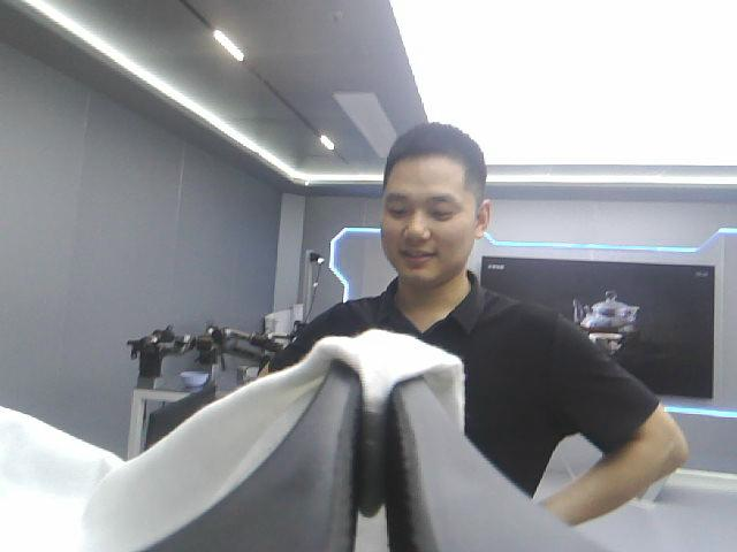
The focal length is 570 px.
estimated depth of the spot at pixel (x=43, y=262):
88.0 inches.
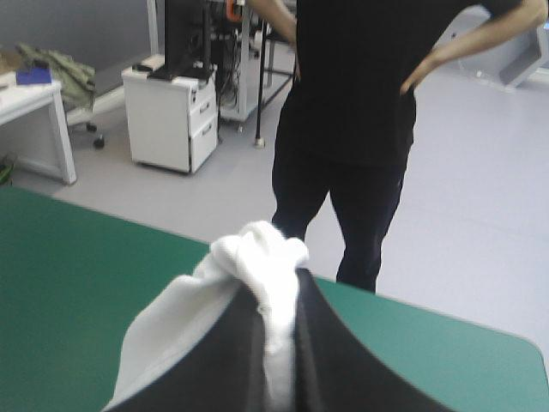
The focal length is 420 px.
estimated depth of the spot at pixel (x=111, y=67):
132.9 inches.
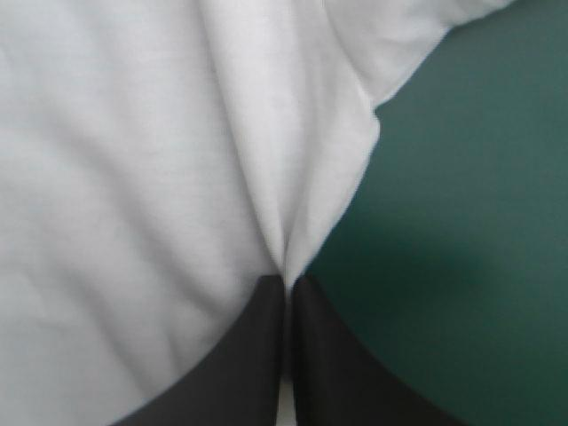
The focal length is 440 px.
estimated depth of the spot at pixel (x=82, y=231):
5.0 inches.
